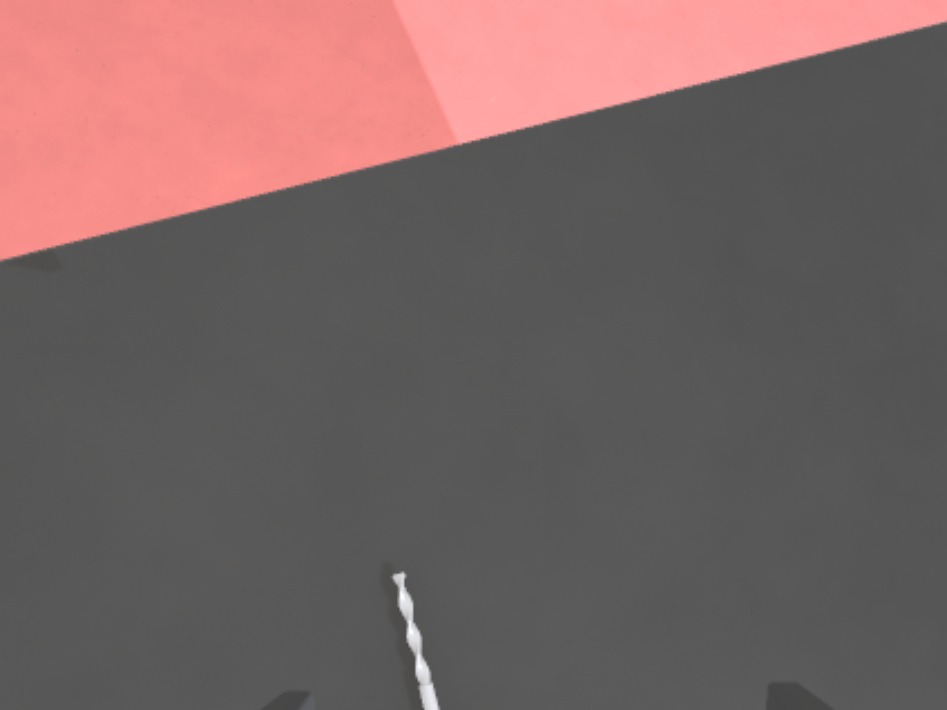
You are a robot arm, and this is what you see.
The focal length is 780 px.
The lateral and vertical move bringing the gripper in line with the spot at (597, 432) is 22 mm right and 17 mm up.
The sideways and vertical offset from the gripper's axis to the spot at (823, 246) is 129 mm right and 83 mm up.
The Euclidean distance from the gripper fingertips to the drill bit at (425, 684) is 102 mm.
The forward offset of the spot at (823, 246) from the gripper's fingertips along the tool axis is 212 mm.
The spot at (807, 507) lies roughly 185 mm from the fingertips.
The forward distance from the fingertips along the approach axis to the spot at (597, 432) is 142 mm.
